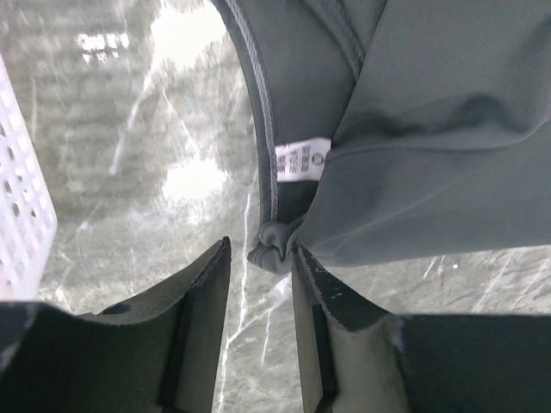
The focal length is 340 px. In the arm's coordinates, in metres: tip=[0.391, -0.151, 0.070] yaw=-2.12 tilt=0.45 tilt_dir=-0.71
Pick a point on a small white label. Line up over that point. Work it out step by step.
Small white label: pixel (301, 159)
Where the gripper would land: (258, 198)
Error right in the picture: about 0.025 m
Error up in the picture: about 0.024 m
Picture right, in the arm's axes = (cos(yaw), sin(yaw)) = (cos(-2.12), sin(-2.12)) = (-0.522, -0.853)
Picture up, in the arm's axes = (-sin(yaw), cos(yaw)) = (0.853, -0.522)
Move = error right * picture right + error up * picture up = 0.025 * (-0.522, -0.853) + 0.024 * (0.853, -0.522) = (0.007, -0.034) m
Goal = tip + move = (0.391, -0.151) + (0.007, -0.034) = (0.398, -0.185) m
Length of the move = sqrt(0.007^2 + (-0.034)^2) = 0.035 m
Lined up before the move (within 0.02 m)? 0.035 >= 0.02, so no
